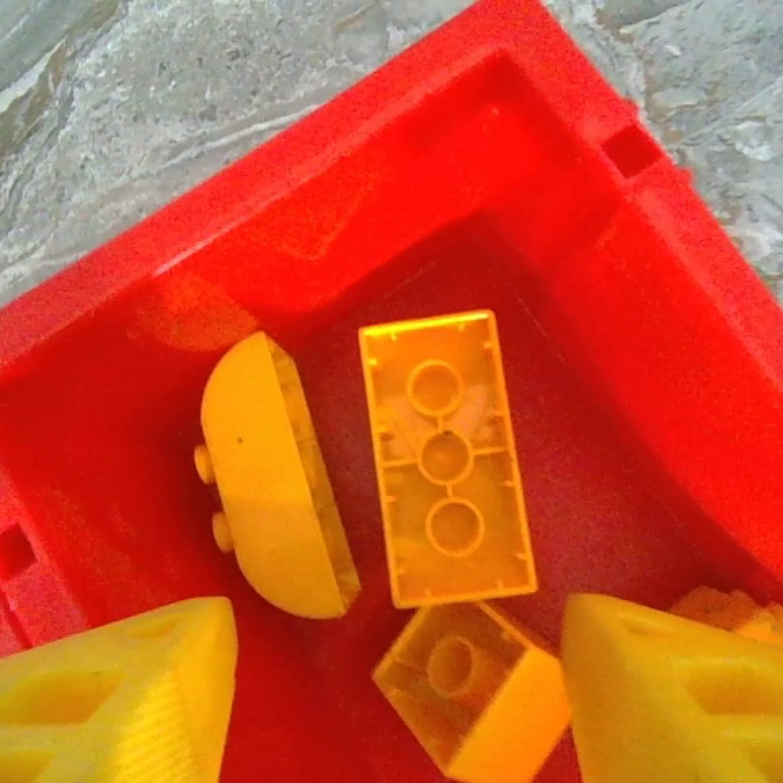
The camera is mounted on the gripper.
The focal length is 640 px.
Input: Give a pixel on a small orange lego, and its distance along the optical axis in cm. It may not be in the frame, in which case answer 'absent'.
Output: (485, 694), 13.1 cm
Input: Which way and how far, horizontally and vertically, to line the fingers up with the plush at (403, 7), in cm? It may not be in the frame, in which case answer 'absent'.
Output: absent
Input: At which pixel can you see a long orange lego, and how far away, in cm? It may not be in the frame, in which case answer 'absent'.
Output: (444, 465), 13.0 cm
